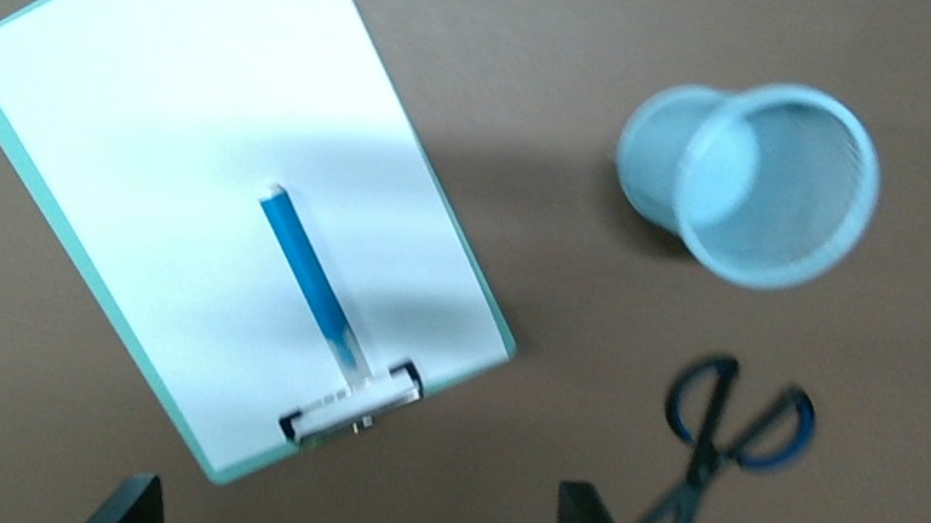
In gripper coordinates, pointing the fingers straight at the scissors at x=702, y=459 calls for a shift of 206 millimeters to the right and 108 millimeters down.
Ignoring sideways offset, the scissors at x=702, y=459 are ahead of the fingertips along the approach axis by 265 millimeters.
